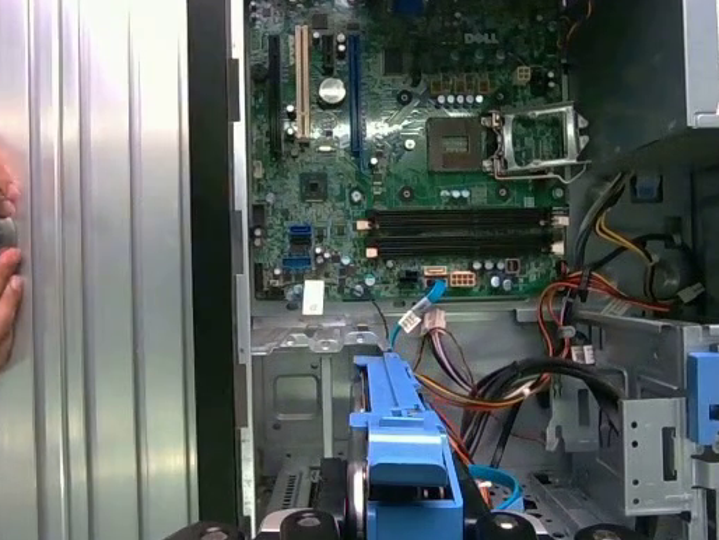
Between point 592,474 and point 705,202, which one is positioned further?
point 705,202

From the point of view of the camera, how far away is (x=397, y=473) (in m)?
0.12

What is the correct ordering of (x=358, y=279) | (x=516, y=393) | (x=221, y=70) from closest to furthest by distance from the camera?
(x=221, y=70), (x=516, y=393), (x=358, y=279)

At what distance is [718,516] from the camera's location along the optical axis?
0.29 m

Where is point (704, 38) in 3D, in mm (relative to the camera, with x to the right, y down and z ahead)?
(184, -123, 292)

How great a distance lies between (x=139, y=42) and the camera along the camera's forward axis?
1.444 feet

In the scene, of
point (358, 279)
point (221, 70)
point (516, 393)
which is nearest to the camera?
point (221, 70)

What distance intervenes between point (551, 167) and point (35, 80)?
0.41m

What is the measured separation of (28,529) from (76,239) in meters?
0.23

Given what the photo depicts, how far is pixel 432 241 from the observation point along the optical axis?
0.42 meters

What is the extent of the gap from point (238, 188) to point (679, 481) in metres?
0.27

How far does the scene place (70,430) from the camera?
436 mm

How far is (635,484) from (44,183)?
1.511 feet

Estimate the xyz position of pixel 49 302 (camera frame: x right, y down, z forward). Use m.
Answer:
(-0.247, 0.026, 0.437)

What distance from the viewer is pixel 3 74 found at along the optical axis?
1.430ft

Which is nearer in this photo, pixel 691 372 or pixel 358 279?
pixel 691 372

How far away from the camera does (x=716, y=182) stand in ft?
1.36

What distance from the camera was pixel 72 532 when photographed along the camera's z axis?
436mm

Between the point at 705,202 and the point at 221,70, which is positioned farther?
the point at 705,202

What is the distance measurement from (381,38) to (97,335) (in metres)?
0.32

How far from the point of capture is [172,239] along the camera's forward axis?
0.44 metres

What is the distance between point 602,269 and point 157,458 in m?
0.39

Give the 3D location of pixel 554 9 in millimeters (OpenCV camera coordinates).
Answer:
(153, -204, 430)
